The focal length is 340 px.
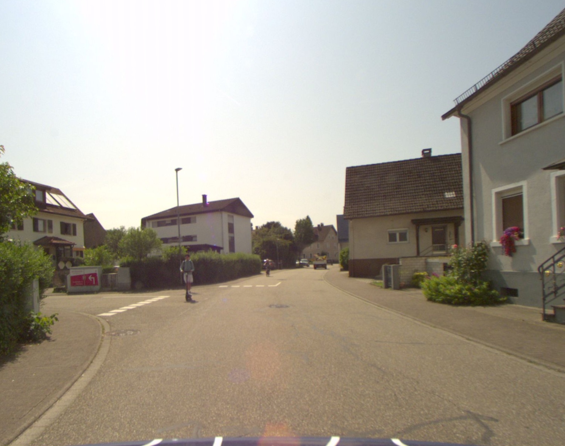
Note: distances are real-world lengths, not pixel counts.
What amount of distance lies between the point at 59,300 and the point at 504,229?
60.2 ft

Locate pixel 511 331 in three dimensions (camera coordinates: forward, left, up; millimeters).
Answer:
(7796, -4512, -2259)

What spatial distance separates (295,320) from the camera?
9.37 m

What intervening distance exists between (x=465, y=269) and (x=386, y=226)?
53.2 feet

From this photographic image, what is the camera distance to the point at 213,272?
78.3 feet

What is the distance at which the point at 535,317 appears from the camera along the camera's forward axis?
899cm

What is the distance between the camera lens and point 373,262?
2696 cm

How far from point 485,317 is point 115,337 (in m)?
8.92

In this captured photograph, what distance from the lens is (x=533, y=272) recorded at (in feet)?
32.1

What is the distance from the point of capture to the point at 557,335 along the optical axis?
24.3 ft

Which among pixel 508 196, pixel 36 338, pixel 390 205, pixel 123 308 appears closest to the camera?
pixel 36 338

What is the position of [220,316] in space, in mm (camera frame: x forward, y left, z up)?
(10093, 1938, -2833)

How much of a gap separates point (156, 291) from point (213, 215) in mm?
32387

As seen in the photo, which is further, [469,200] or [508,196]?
[469,200]

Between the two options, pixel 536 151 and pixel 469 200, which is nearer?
pixel 536 151

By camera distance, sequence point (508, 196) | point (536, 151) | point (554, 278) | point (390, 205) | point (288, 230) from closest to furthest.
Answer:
point (554, 278)
point (536, 151)
point (508, 196)
point (390, 205)
point (288, 230)

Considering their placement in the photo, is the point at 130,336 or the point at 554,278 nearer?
the point at 130,336

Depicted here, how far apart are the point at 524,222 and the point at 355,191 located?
18.9m

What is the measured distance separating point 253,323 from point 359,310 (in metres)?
3.85

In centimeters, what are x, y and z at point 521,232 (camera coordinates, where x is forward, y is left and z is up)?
(1042, -605, -34)

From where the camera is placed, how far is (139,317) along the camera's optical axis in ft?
32.3

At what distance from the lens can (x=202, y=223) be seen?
170 ft

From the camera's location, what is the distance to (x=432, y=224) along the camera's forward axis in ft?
83.2
